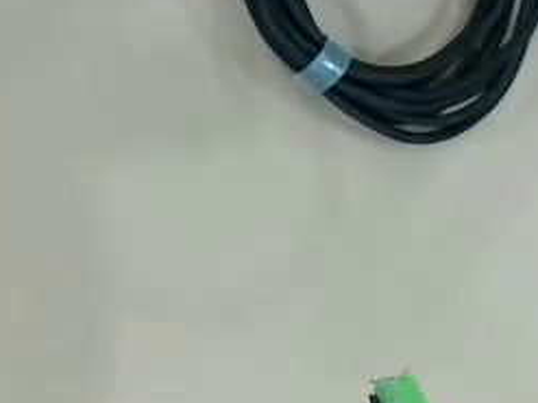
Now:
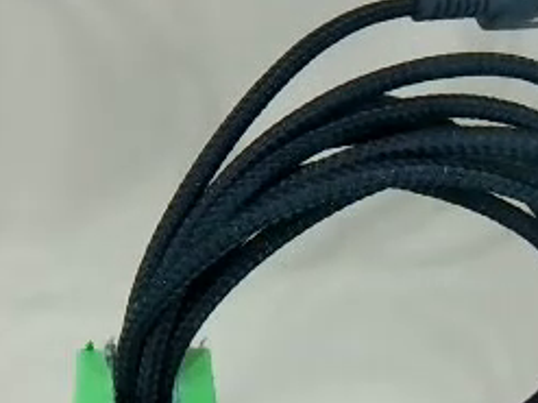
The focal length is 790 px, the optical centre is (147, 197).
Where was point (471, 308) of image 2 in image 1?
out of view
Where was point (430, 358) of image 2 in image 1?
out of view
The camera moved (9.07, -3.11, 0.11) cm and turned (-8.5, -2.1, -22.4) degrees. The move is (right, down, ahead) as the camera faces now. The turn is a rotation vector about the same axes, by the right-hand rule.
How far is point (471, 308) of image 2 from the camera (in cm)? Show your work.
Match in image 1: out of view, so can't triangulate
Estimated depth ≈ 28.1 cm
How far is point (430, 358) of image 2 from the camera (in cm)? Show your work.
Match in image 1: out of view, so can't triangulate
Estimated depth ≈ 28.7 cm
